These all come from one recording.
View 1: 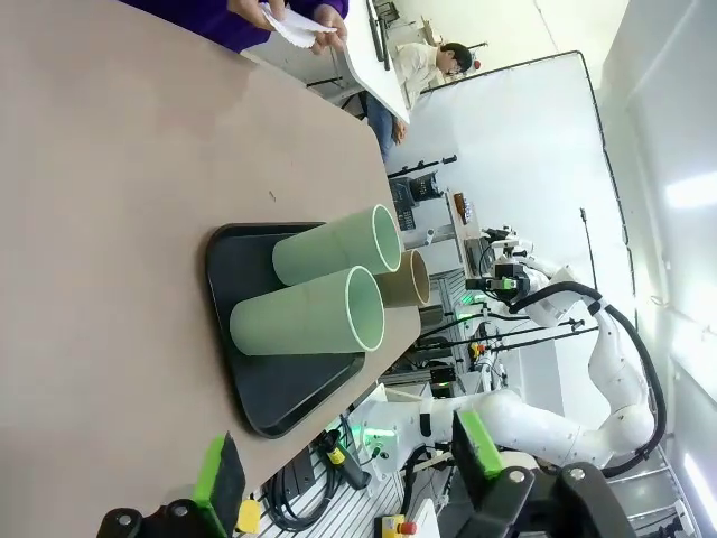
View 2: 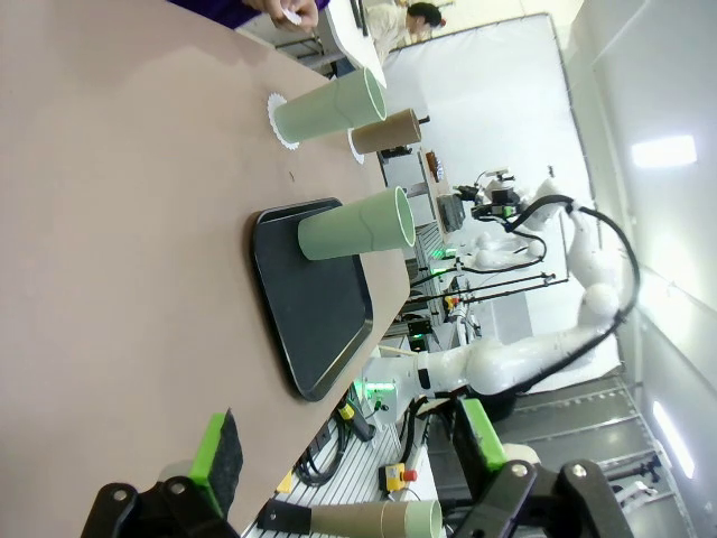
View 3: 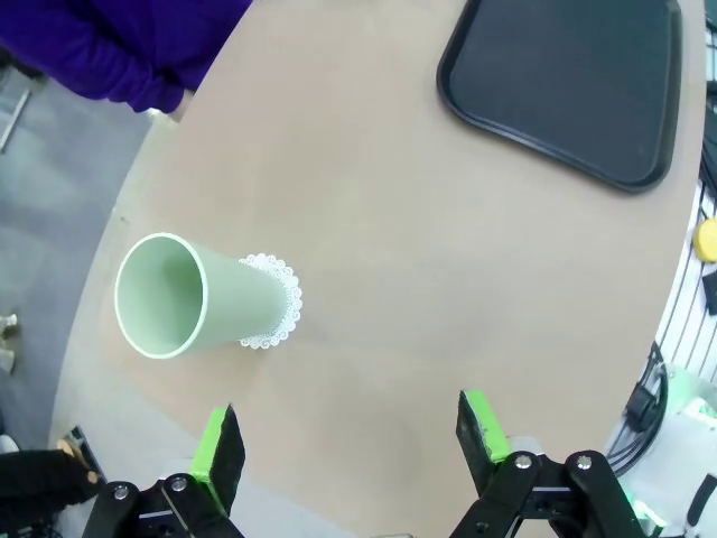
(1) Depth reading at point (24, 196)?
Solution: 181.7 centimeters.
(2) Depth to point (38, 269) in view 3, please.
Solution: 170.4 centimeters.
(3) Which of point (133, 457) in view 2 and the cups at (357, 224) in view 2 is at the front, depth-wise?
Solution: Point (133, 457) in view 2.
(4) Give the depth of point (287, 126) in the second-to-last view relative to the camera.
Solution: 58.9 centimeters.
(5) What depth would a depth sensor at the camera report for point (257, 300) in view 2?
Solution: 47.2 centimeters.
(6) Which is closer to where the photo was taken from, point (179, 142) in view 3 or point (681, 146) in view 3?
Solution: Point (681, 146) in view 3.
